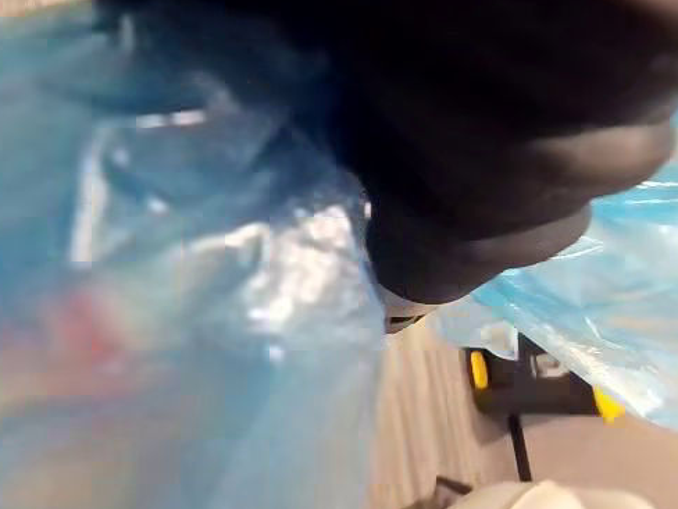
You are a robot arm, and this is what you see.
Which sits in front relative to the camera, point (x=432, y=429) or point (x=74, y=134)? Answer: Point (x=74, y=134)
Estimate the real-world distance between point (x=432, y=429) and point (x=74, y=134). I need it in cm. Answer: About 116 centimetres
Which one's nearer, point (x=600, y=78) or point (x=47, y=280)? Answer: Point (x=600, y=78)
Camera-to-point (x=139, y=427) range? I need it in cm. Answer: About 10 centimetres
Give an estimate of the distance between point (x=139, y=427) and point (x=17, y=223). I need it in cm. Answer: About 5 centimetres
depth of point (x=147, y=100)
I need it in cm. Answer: About 9 centimetres
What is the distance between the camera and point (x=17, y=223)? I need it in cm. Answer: About 9 centimetres
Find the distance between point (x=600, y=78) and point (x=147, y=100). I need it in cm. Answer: About 8 centimetres
